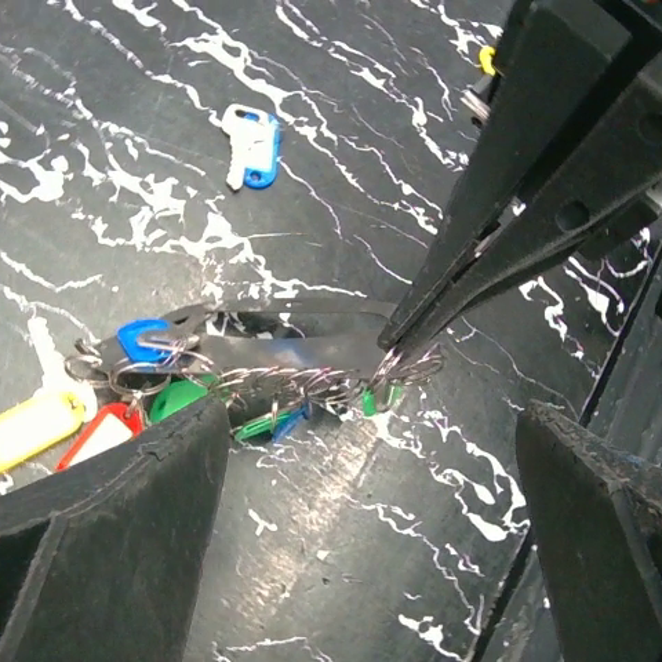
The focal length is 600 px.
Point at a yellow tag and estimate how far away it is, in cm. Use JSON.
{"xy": [22, 430], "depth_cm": 25.7}
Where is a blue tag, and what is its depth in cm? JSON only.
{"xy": [139, 355], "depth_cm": 23.4}
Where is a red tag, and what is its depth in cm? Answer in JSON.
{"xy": [116, 424], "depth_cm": 26.4}
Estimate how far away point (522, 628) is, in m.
0.330
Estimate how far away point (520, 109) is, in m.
0.155
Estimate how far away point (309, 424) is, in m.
0.310
